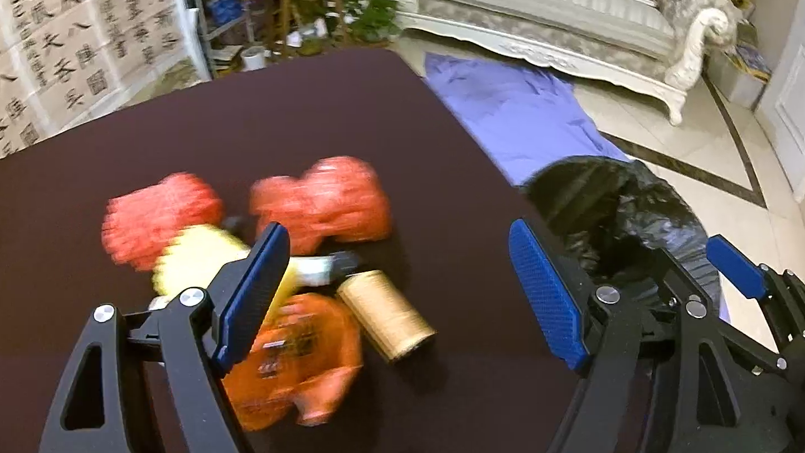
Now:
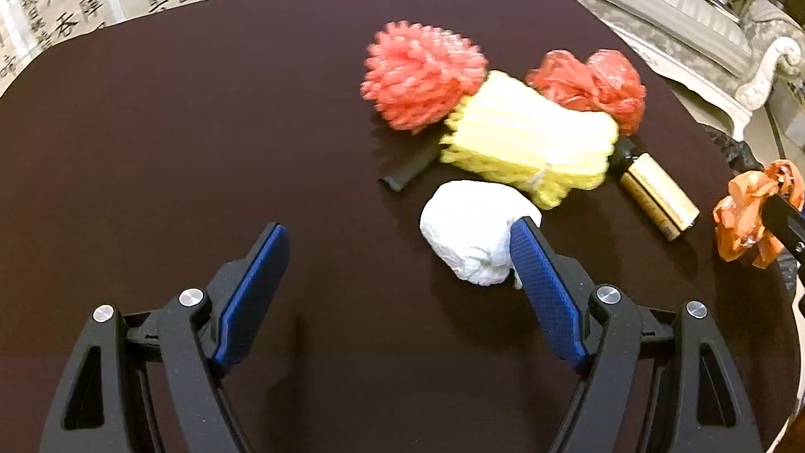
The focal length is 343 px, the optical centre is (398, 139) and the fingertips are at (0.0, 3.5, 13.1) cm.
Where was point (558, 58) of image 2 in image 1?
[269, 186]
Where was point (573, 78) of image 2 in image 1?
[283, 204]
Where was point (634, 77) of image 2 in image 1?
[359, 187]
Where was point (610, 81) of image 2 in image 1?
[325, 198]
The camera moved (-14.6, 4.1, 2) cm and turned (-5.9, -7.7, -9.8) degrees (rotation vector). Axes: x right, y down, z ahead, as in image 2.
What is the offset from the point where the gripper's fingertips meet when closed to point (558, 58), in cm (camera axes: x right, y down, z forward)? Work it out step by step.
In image 1: (269, 186)
Lens distortion: too large to triangulate
Depth ≈ 18.1 cm
Right of the camera ≈ 9.4 cm
Down from the camera ≈ -4.7 cm
Offset = (right, down, depth) − fingertips = (9.4, -4.7, 18.1) − (0.0, 3.5, 13.1) = (9.4, -8.2, 5.0) cm
Between the fingers? no
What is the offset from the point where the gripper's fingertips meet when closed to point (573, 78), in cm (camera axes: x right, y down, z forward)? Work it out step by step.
In image 1: (283, 204)
Lens distortion: too large to triangulate
Depth ≈ 17.5 cm
Right of the camera ≈ 9.9 cm
Down from the camera ≈ -3.5 cm
Offset = (right, down, depth) − fingertips = (9.9, -3.5, 17.5) − (0.0, 3.5, 13.1) = (9.9, -7.0, 4.4) cm
Between the fingers? no
